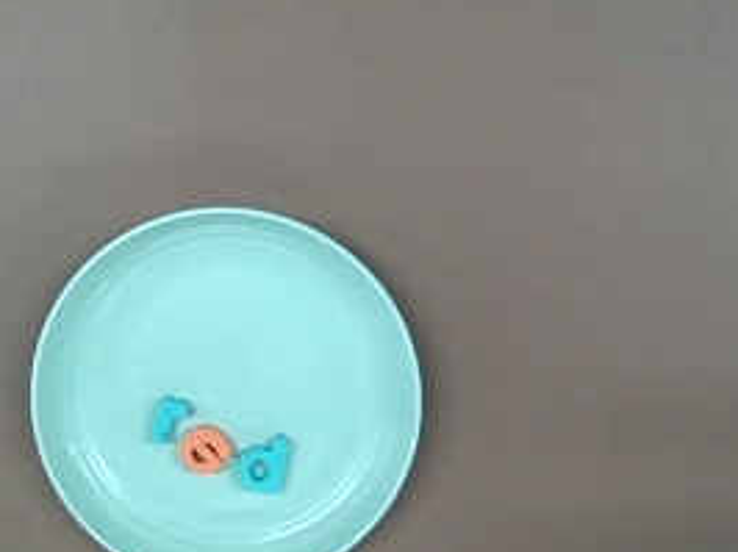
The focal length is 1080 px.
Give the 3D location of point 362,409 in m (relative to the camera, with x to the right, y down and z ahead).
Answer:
(-0.004, 0.070, 0.561)

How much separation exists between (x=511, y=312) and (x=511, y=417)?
0.06 metres

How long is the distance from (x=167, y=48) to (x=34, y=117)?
78 millimetres

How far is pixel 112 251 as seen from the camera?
0.54 m

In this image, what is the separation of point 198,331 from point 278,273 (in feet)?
0.17

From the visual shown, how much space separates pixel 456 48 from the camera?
0.55 metres

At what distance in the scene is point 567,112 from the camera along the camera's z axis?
55.6 centimetres

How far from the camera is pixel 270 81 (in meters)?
0.55

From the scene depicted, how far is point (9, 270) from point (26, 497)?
12.4cm

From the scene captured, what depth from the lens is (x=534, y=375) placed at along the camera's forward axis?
1.866 feet

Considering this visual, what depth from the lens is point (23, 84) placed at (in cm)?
55.1

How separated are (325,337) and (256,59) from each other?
14.7 cm

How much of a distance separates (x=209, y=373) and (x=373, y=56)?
0.18 m

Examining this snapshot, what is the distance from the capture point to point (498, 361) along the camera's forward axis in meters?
0.57

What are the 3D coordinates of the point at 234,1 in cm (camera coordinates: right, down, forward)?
(-6.9, -14.0, 54.9)

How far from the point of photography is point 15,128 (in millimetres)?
554

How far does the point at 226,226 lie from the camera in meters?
0.55

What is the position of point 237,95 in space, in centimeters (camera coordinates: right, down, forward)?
(-6.8, -9.2, 55.3)
